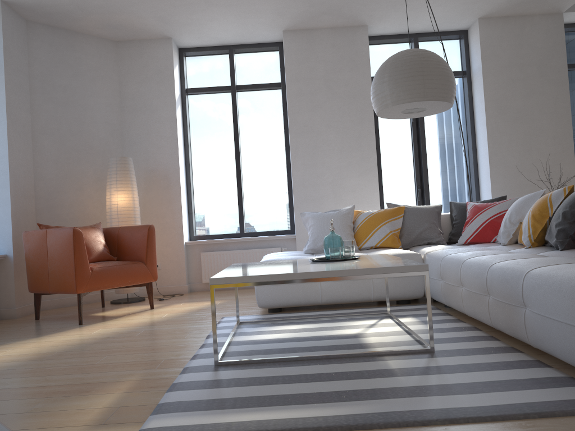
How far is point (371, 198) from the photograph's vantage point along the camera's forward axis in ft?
19.0

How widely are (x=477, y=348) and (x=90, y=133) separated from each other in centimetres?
467

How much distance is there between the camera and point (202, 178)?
6.26 metres

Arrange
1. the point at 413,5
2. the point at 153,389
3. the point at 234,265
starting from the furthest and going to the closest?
1. the point at 413,5
2. the point at 234,265
3. the point at 153,389

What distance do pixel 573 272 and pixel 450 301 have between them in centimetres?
143

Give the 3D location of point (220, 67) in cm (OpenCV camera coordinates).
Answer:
(-85, -187, 631)

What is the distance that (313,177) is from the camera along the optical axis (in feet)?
19.0

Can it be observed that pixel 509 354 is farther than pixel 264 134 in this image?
No

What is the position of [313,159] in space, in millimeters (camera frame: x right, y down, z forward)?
(298, -658, 5803)

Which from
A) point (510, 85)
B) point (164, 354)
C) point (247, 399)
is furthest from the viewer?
point (510, 85)

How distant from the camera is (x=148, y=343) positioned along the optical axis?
10.4ft

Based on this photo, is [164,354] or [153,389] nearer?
[153,389]

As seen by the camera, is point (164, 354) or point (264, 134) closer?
point (164, 354)

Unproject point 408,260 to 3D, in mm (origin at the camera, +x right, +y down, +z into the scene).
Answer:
(677, 253, 2787)

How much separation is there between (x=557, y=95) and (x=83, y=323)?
5.62 meters

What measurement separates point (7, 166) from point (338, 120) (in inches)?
137

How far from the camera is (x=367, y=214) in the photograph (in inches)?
185

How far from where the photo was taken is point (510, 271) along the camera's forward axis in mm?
2435

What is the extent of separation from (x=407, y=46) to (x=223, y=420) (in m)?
5.67

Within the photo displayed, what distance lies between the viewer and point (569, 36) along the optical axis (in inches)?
248

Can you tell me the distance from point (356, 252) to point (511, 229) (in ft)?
4.30

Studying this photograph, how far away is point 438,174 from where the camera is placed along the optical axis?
6263 mm

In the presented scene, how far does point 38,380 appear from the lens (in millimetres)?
2442
